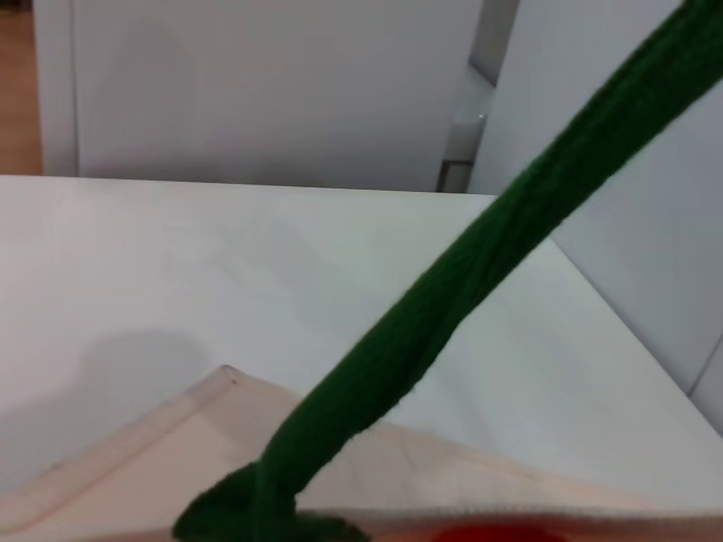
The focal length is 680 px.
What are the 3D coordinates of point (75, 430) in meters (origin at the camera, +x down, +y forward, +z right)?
(0.083, 0.360, -0.153)

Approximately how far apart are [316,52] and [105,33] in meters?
0.184

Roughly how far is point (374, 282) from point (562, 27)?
0.307 m

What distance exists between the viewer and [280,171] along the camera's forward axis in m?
0.702

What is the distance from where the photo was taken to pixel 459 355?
0.460m

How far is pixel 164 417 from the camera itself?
37.5 centimetres

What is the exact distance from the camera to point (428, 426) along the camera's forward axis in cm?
40.0

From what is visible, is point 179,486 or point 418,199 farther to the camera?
point 418,199

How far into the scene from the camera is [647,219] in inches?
20.28

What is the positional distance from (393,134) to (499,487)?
0.435 metres

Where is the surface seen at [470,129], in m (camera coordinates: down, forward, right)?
(-0.158, 0.753, 0.111)

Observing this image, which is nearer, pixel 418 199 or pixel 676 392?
pixel 676 392

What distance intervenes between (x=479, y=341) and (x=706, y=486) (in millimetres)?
160

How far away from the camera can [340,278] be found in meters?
0.518

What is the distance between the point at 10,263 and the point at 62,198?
98 mm

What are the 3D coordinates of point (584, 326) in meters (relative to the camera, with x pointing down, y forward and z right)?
(0.041, 0.513, 0.161)

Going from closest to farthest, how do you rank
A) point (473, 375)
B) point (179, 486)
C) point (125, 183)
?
point (179, 486) → point (473, 375) → point (125, 183)

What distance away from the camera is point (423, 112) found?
711mm

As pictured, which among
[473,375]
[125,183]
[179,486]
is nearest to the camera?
[179,486]

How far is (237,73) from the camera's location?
2.082 feet

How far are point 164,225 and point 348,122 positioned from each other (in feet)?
0.768

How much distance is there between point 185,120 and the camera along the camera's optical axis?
2.119 feet

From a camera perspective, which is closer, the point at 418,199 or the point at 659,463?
the point at 659,463
